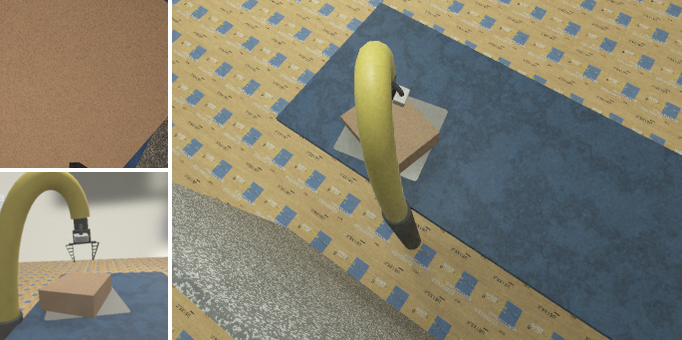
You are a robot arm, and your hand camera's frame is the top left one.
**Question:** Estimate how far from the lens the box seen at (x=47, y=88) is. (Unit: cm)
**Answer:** around 16 cm

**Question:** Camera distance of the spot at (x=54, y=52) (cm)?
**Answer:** around 16 cm

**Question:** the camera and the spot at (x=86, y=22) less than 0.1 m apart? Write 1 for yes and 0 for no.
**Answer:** 0

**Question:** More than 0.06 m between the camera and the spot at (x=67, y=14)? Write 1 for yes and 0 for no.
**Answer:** 1

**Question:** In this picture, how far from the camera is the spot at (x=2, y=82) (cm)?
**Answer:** around 15 cm

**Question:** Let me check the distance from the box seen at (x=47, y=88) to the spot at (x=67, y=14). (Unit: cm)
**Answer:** around 6 cm

